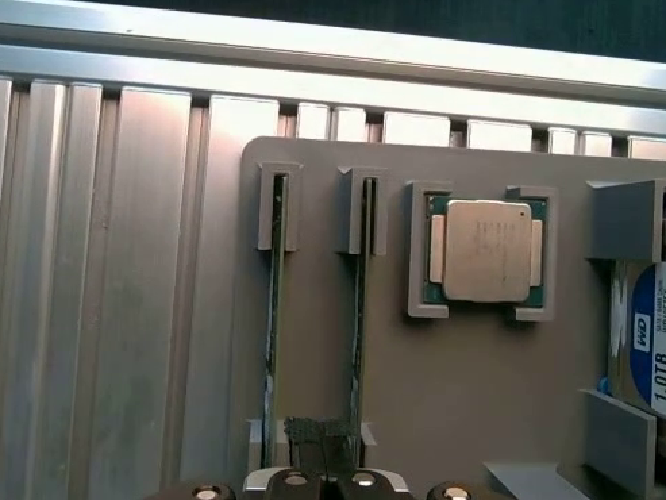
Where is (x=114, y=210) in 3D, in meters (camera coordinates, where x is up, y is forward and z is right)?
(0.018, 0.231, -0.098)

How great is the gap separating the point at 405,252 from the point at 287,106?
3.39 inches

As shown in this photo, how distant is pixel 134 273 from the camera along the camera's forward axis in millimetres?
233

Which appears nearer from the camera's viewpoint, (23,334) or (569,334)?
(23,334)

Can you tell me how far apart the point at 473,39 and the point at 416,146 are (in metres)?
1.027

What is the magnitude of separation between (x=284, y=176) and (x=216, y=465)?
0.433 feet

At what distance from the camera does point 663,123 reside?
0.878 feet

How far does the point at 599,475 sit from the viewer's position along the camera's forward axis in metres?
0.256

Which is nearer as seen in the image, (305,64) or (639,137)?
(305,64)

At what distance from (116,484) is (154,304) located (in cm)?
8.1

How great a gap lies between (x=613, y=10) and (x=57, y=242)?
134.1 cm

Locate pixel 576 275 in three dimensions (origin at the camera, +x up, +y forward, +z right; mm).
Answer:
(-11, 253, 112)

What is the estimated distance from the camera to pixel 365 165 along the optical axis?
0.239 metres

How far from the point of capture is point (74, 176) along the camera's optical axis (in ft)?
0.751

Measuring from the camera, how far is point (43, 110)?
226 millimetres

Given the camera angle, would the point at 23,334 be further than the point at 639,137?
No

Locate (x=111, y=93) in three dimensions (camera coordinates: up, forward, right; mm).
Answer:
(71, 233, -101)

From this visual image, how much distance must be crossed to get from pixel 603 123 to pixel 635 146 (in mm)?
20

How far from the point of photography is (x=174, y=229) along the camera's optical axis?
0.235m

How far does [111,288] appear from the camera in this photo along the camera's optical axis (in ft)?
0.759

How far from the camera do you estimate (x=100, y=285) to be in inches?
9.10
